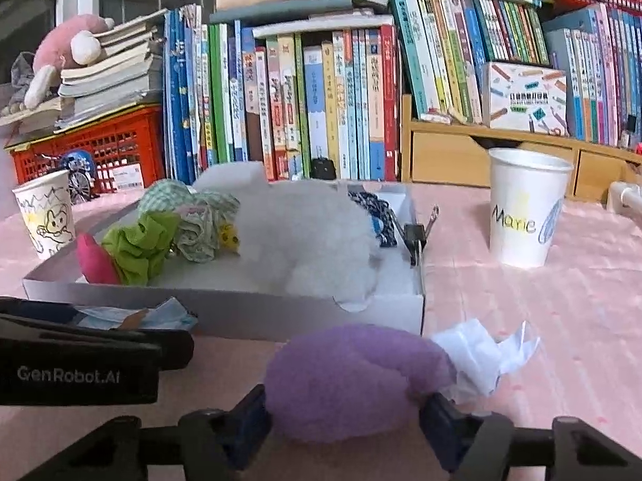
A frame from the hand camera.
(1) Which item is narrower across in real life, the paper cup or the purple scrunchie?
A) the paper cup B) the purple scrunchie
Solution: B)
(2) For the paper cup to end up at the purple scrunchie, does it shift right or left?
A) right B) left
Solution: B)
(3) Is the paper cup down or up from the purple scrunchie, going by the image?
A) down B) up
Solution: B)
